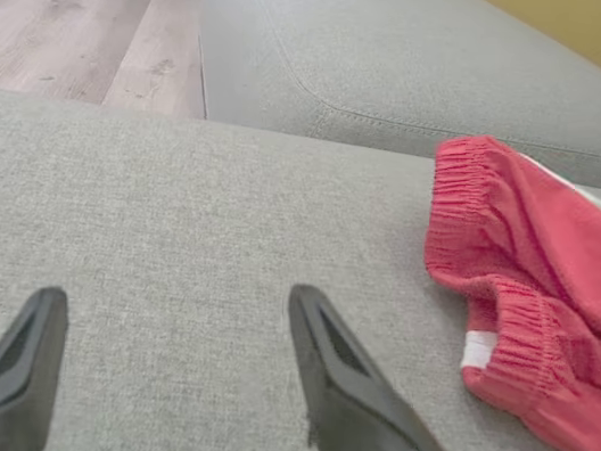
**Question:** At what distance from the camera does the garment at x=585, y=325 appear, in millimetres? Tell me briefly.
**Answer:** Along the camera's viewing axis, the garment at x=585, y=325 is 213 mm out.

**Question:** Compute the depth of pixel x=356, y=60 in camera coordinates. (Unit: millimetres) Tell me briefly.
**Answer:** The camera sees pixel x=356, y=60 at a depth of 651 mm.

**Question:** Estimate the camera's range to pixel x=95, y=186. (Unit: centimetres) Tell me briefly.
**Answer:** Pixel x=95, y=186 lies at roughly 25.3 cm from the camera.

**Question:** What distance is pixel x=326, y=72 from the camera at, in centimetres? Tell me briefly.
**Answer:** Pixel x=326, y=72 has a depth from the camera of 63.0 cm.

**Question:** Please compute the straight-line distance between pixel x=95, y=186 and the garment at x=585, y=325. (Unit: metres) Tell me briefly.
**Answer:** Between pixel x=95, y=186 and the garment at x=585, y=325, the distance is 0.204 m.

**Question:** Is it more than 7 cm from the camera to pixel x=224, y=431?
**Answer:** yes

